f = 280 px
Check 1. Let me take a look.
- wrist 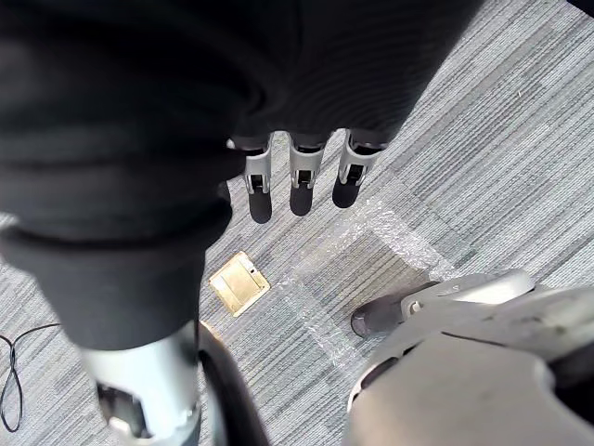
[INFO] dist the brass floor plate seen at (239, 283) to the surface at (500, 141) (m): 0.600
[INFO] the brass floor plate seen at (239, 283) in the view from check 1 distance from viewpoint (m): 0.611
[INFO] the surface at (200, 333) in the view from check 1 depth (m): 0.077
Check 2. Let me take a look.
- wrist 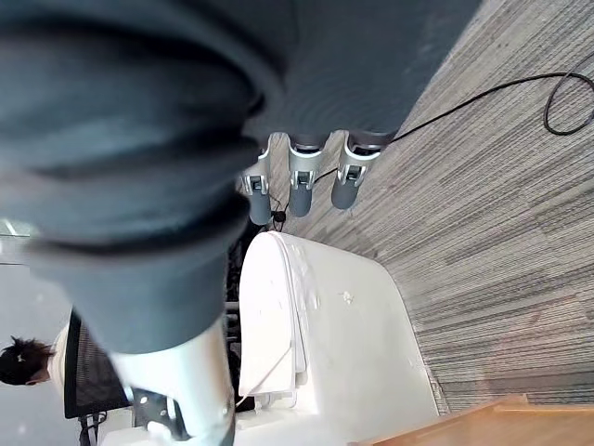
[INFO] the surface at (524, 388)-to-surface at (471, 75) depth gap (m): 0.117
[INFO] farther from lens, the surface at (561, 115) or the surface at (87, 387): surface at (87, 387)
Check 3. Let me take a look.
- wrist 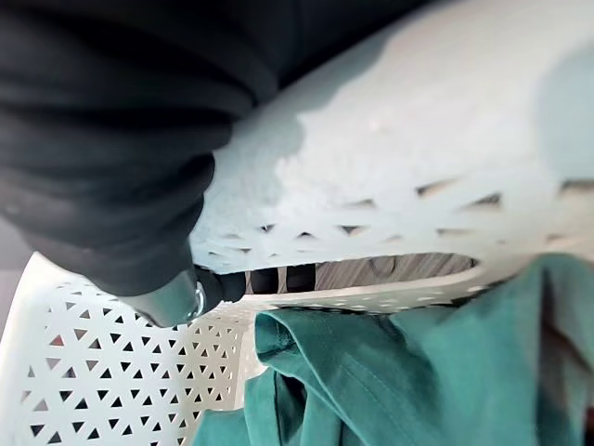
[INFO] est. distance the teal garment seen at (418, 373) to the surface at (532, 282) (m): 0.060
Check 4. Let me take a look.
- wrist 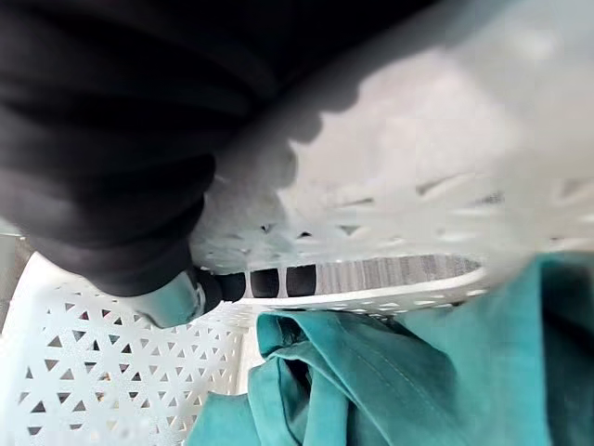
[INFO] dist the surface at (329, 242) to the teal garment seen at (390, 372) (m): 0.073
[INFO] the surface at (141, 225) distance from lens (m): 0.054
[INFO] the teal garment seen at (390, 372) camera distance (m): 0.120
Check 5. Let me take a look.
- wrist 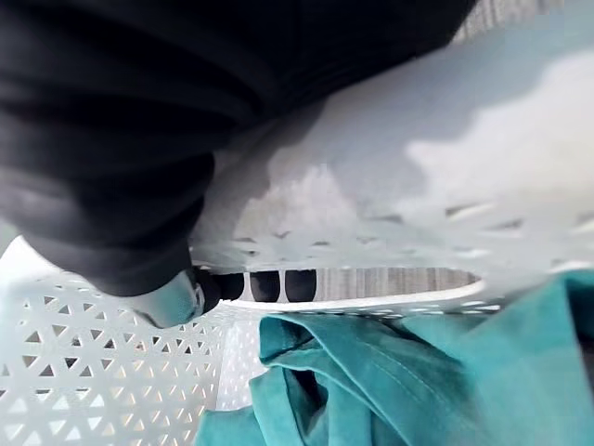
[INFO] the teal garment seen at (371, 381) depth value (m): 0.124
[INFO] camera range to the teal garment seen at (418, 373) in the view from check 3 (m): 0.125
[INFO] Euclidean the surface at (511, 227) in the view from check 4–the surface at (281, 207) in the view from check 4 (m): 0.055
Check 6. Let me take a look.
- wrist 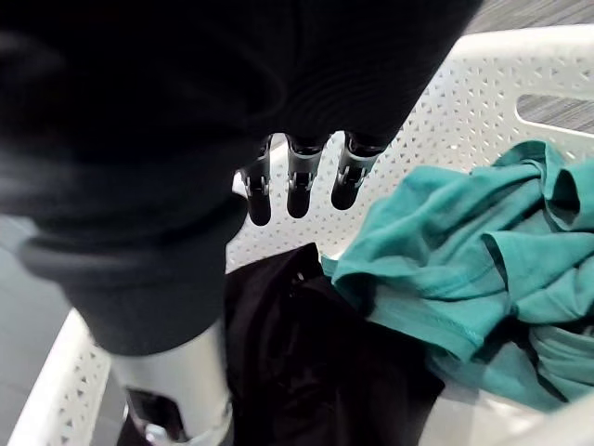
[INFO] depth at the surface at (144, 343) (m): 0.065
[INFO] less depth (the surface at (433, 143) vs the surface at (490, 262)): surface at (490, 262)
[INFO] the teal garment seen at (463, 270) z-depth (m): 0.182
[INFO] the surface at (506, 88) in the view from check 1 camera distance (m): 0.566
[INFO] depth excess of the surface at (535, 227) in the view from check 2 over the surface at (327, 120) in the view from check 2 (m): 0.474
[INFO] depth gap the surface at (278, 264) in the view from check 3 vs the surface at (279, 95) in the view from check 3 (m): 0.052
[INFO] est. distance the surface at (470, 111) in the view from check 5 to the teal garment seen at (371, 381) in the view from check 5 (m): 0.114
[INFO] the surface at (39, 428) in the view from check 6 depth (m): 0.172
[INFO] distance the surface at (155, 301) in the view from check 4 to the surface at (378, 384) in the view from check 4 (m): 0.093
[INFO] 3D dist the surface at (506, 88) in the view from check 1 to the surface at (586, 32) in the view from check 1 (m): 0.191
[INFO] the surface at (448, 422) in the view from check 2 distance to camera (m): 0.480
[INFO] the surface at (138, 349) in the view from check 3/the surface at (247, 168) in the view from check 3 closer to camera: surface at (247, 168) in the view from check 3
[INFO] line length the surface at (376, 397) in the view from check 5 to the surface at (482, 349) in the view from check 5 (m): 0.048
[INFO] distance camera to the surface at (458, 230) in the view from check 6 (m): 0.193
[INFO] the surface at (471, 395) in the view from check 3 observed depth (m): 0.108
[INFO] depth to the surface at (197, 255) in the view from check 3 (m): 0.099
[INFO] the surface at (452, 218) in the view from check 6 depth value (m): 0.193
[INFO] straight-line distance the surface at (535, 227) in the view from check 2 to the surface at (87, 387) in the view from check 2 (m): 1.273
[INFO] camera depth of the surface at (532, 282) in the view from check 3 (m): 0.092
